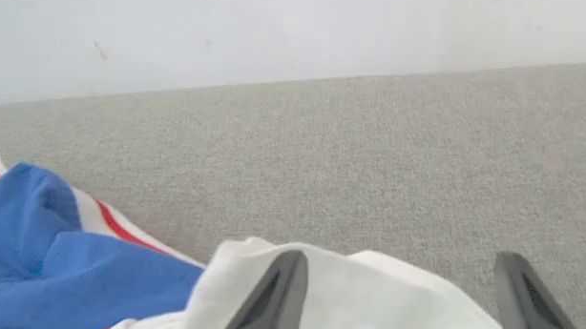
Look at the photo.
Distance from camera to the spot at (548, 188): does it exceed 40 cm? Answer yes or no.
no
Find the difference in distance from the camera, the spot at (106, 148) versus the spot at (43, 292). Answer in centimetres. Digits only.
15.2
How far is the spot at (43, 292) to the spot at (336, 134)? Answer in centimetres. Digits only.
18.7
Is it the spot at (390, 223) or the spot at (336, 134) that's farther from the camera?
spot at (336, 134)
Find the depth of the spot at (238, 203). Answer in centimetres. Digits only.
27.2
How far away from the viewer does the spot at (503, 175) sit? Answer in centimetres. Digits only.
25.9
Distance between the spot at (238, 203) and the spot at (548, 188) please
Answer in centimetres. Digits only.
17.5
